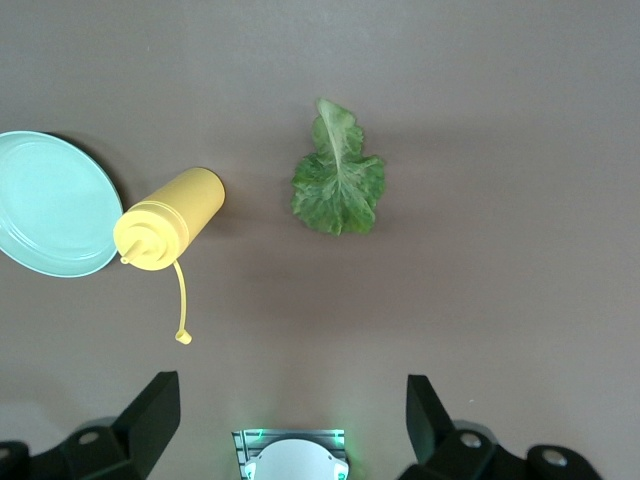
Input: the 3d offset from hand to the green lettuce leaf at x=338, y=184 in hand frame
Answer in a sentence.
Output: Move 3.4 cm to the right, 9.3 cm up and 32.7 cm forward.
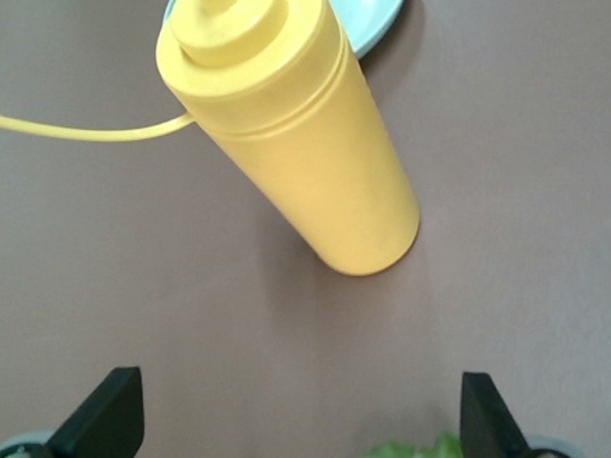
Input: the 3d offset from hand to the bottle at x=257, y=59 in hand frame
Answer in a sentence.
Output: Move 1.5 cm to the left, 9.8 cm up and 1.4 cm forward.
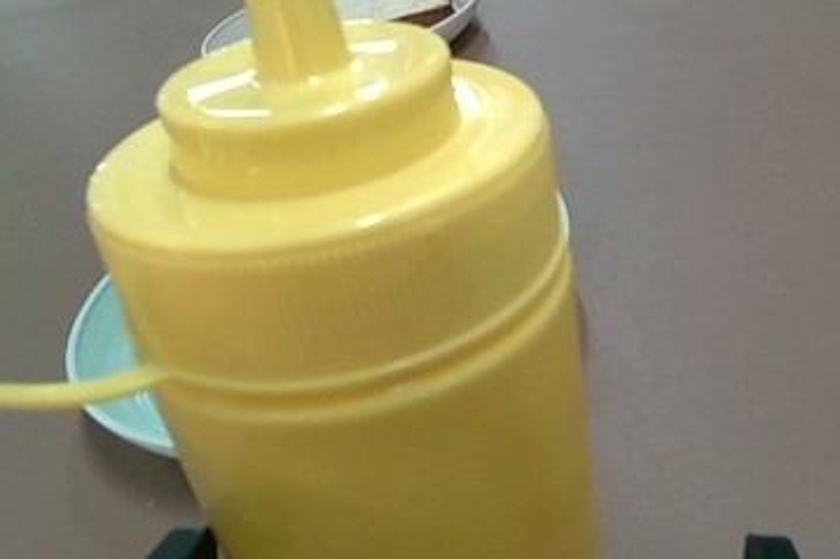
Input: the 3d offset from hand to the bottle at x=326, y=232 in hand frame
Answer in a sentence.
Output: Move 1.4 cm to the left, 6.6 cm up and 5.8 cm back.
